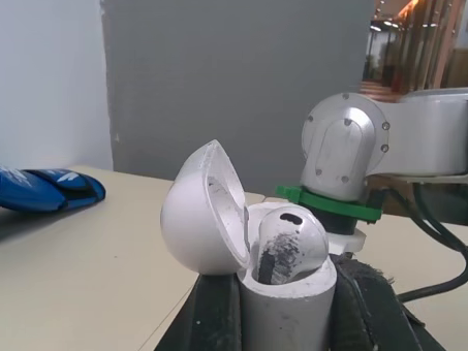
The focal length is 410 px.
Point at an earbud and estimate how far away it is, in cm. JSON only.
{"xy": [292, 235], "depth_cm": 8.2}
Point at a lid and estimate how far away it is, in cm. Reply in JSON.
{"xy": [205, 212], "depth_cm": 7.3}
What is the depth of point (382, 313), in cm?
6.8
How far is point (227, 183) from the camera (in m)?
0.087
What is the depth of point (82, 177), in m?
0.606
